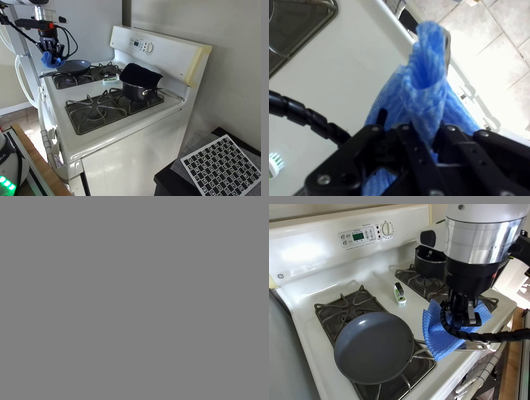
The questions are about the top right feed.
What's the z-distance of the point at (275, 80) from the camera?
Around 30.0 centimetres.

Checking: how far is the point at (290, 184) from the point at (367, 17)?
Around 31.1 centimetres.

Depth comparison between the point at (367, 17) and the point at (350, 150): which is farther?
The point at (367, 17).

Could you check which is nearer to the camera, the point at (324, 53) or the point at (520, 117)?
The point at (324, 53).

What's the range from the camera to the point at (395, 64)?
Around 31.3 centimetres.

